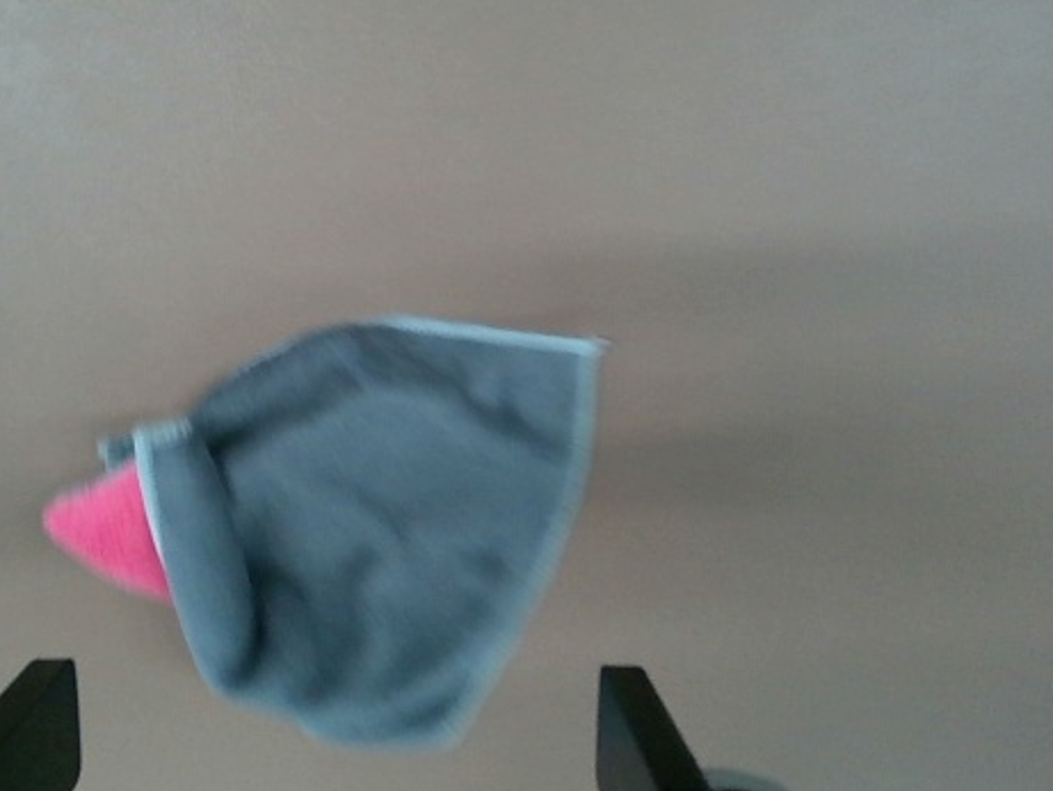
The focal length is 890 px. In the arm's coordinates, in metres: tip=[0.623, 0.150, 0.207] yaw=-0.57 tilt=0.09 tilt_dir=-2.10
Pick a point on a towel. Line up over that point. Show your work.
Towel: pixel (375, 531)
Spot straight below the gripper: (372, 407)
Offset right in the image: about 0.001 m
Offset up in the image: about -0.057 m
Image right, in the arm's axes = (cos(yaw), sin(yaw)) = (cos(-0.57), sin(-0.57)) = (0.842, -0.540)
Image up, in the arm's axes = (-sin(yaw), cos(yaw)) = (0.540, 0.842)
Move = offset right * image right + offset up * image up = 0.001 * (0.842, -0.540) + (-0.057) * (0.540, 0.842) = (-0.030, -0.049) m
Target = tip + move = (0.623, 0.150) + (-0.030, -0.049) = (0.593, 0.101) m
Length of the move = sqrt((-0.030)^2 + (-0.049)^2) = 0.057 m
Already lined up (within 0.02 m)? 0.057 >= 0.02, so no
